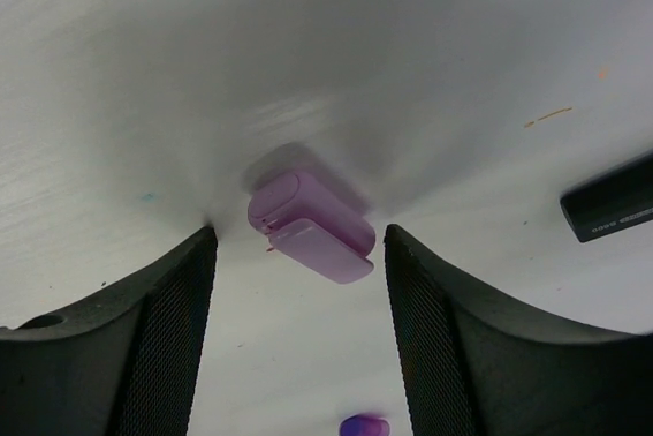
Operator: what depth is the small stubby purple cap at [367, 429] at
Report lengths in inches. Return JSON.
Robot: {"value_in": 13.3}
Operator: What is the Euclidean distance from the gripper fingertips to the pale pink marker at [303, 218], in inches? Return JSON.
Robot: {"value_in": 1.0}
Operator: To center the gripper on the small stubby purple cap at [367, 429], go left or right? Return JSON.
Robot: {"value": "right"}
